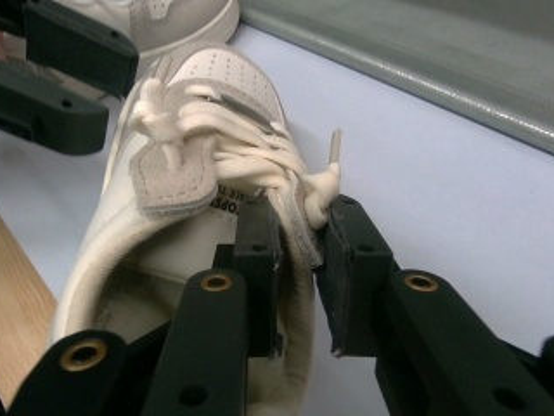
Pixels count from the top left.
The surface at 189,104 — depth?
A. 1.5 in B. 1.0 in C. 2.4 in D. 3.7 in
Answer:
D. 3.7 in
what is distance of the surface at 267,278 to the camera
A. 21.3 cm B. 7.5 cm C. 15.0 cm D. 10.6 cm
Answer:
B. 7.5 cm
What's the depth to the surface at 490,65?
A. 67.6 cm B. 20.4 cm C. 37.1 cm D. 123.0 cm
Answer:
B. 20.4 cm
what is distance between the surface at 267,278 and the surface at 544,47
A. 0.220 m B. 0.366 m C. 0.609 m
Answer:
A. 0.220 m
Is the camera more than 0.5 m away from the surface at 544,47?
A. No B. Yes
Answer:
A. No
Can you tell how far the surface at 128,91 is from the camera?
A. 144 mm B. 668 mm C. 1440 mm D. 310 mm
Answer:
A. 144 mm
